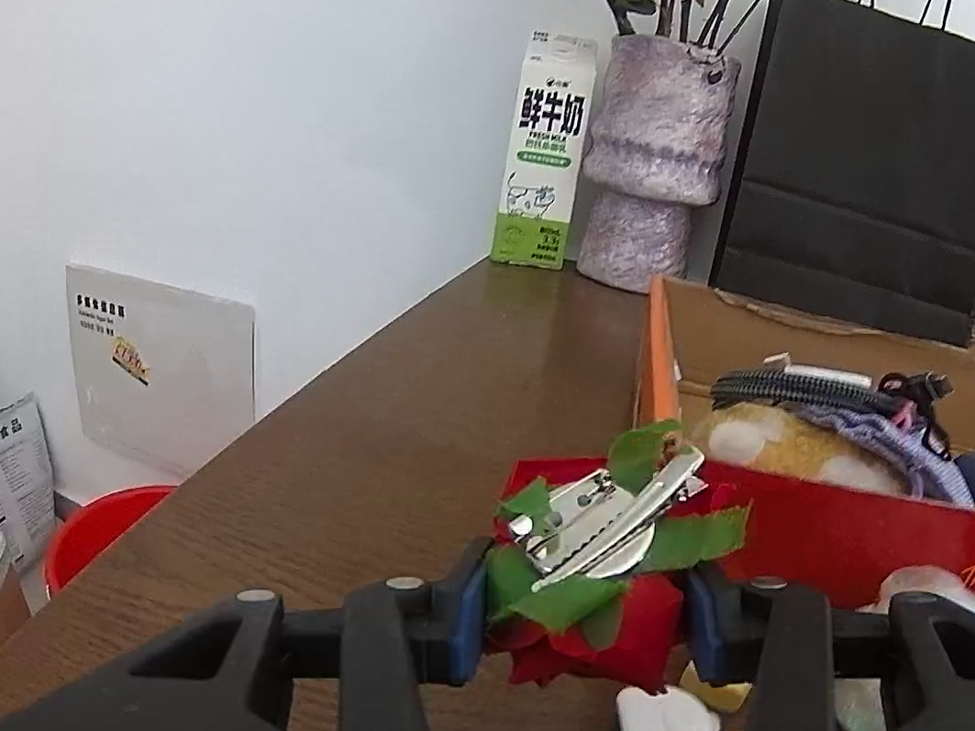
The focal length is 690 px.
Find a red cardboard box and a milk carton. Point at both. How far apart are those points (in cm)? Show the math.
Red cardboard box: at (962, 560), depth ≈ 20.8 cm
Milk carton: at (540, 157), depth ≈ 63.4 cm
Difference in the image plane ≈ 33.0 cm
Depth difference = 63.4 − 20.8 = 42.6 cm
Straight-line distance = √(difference in the image plane² + depth difference²) = √(33.0² + 42.6²) = 53.9 cm
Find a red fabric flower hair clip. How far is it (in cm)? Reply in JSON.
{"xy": [595, 551], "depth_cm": 12.2}
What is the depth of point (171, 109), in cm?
76.9
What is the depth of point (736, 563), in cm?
21.6
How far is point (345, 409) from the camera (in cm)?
33.9
